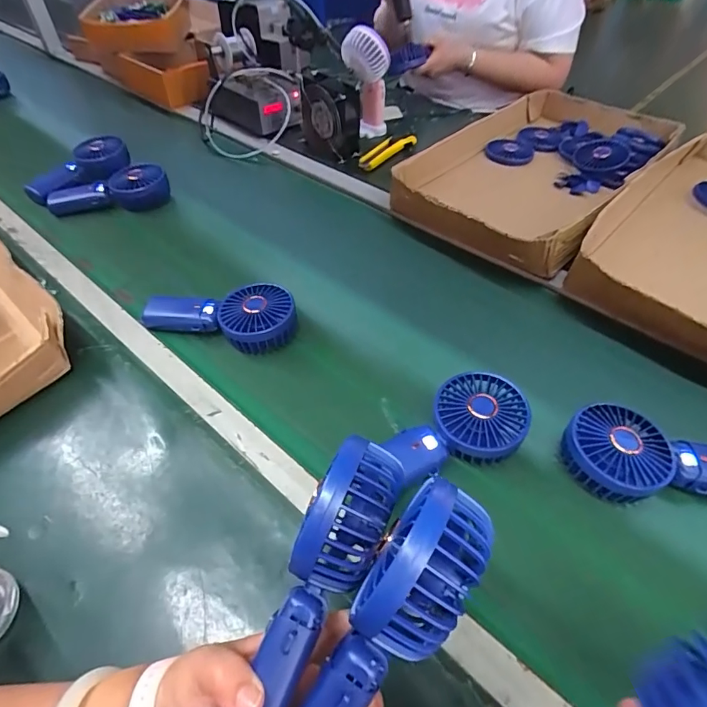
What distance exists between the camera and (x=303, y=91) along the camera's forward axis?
821mm

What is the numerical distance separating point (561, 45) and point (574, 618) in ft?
3.689

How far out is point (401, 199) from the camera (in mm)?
690

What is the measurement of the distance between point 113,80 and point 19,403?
0.923 metres

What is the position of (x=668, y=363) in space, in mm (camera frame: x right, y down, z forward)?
(363, 11, 527)

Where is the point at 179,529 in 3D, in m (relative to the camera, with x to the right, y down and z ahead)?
(-0.146, 0.148, 0.386)

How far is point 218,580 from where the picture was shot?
1.186ft

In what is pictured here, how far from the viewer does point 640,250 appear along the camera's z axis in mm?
643

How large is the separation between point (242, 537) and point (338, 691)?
0.174m

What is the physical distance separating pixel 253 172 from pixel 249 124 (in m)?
0.102

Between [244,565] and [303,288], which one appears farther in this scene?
[303,288]

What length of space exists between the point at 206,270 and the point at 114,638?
483 mm

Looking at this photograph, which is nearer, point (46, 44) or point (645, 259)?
point (645, 259)

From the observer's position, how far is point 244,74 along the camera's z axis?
87.0cm

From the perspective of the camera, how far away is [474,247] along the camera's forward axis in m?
0.640

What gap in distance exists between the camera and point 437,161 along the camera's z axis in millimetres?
780

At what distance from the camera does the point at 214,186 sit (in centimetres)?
95.1

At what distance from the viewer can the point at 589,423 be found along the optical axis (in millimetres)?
418

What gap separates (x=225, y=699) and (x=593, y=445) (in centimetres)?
33.9

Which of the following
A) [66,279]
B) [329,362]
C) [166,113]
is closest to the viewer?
[329,362]

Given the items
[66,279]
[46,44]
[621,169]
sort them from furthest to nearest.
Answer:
[46,44], [621,169], [66,279]

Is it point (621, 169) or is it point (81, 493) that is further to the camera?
point (621, 169)

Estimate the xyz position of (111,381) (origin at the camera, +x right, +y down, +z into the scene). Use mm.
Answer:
(-258, 30, 488)
